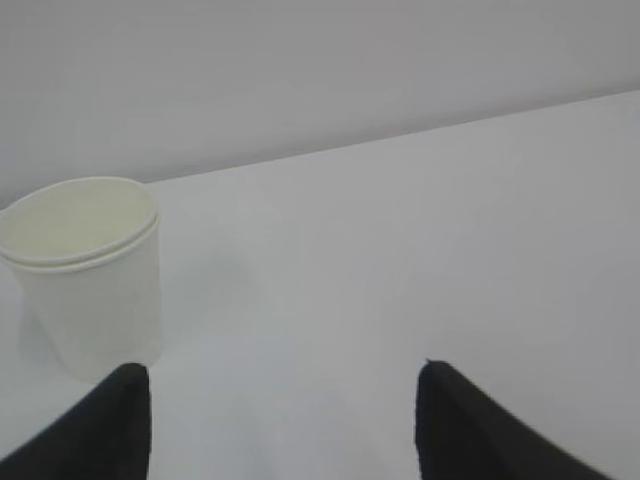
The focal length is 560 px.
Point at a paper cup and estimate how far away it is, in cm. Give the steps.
Location: (85, 276)
Endpoints: (25, 299), (158, 256)
Size in pixels = √((158 - 25)² + (299 - 256)²) = 140 px
Actual size ≈ 6.2 cm
Depth = focal length × actual size / size in pixels = 560 × 6.2 / 140 = 24.8 cm
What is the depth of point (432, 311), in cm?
31.4
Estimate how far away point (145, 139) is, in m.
0.459
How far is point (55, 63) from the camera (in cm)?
40.7
